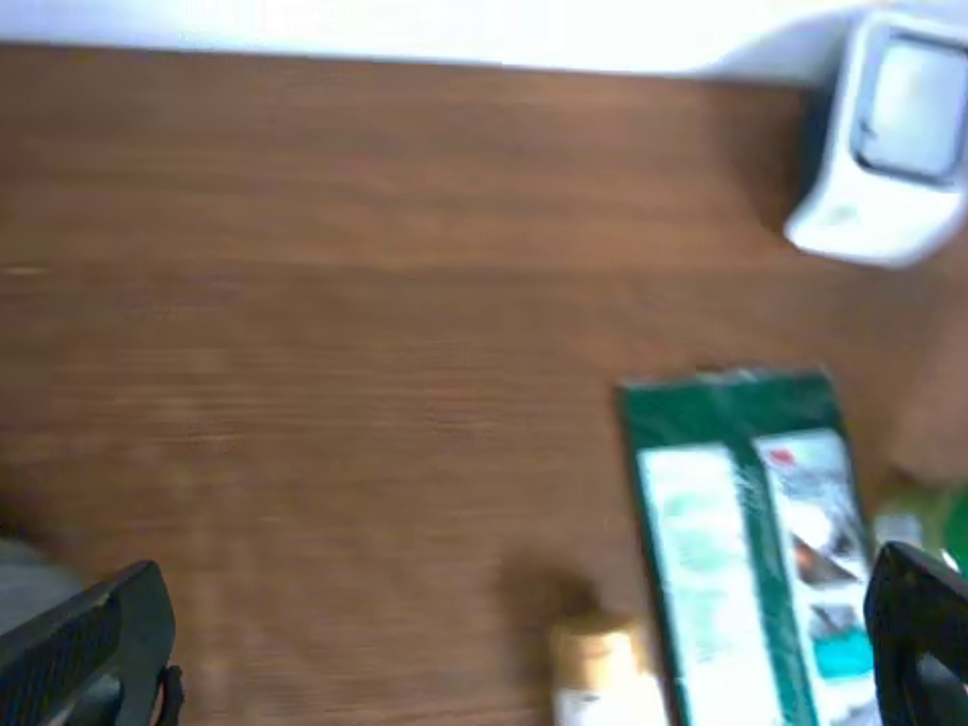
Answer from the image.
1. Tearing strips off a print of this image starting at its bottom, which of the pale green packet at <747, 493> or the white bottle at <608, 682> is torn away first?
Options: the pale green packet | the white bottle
the white bottle
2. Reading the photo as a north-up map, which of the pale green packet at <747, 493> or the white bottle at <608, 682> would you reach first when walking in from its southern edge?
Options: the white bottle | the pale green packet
the white bottle
